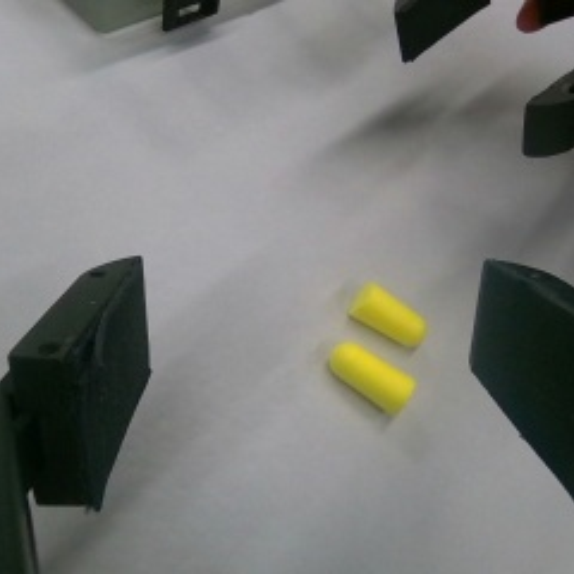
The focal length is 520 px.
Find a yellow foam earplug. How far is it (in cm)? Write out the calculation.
Location: (376, 379)
Opposite edges: (331, 354), (407, 399)
Size in pixels = √((407 - 331)² + (399 - 354)²) = 88 px
Actual size ≈ 2.5 cm
Depth = focal length · actual size / size in pixels = 520 · 2.5 / 88 = 14.8 cm
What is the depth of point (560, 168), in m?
0.259
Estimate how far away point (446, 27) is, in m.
0.188
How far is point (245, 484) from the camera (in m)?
0.133
